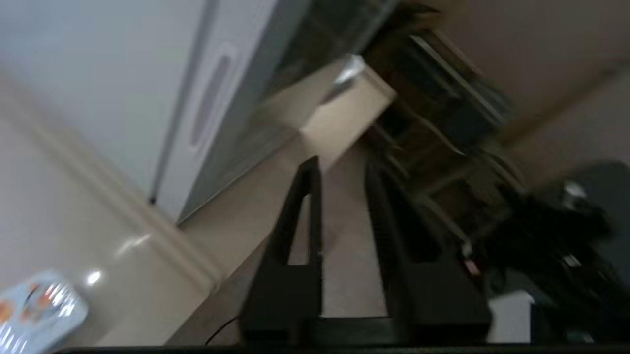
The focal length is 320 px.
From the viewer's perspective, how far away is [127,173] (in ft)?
1.416

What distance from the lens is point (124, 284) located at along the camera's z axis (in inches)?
15.54

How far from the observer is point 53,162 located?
17.14 inches

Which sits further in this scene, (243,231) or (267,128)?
(243,231)

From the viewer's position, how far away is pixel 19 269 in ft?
1.164

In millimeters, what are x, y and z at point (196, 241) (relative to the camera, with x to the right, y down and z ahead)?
(-175, 89, 471)

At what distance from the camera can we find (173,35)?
0.862 ft

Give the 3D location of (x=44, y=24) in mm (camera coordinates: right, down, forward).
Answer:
(-294, -170, 346)

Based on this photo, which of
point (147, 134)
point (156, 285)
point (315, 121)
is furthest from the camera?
point (315, 121)

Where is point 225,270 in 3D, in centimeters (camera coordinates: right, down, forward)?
(-13.2, 13.1, 46.9)

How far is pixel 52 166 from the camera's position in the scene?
16.99 inches

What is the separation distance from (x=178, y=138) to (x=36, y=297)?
202 millimetres

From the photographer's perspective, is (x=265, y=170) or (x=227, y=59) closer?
(x=227, y=59)

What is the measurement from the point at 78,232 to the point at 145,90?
0.221 meters

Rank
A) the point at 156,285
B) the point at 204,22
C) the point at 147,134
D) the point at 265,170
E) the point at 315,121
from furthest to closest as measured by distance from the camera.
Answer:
the point at 315,121 > the point at 265,170 > the point at 156,285 > the point at 147,134 > the point at 204,22

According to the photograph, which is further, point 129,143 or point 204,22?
point 129,143

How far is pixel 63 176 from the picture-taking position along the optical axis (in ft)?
1.414

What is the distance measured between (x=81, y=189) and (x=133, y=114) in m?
0.168

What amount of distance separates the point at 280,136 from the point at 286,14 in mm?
354

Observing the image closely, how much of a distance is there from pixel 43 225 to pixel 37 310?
13.4cm

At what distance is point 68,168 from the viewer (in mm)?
440

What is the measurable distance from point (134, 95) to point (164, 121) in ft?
0.142

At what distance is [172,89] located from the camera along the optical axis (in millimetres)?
298
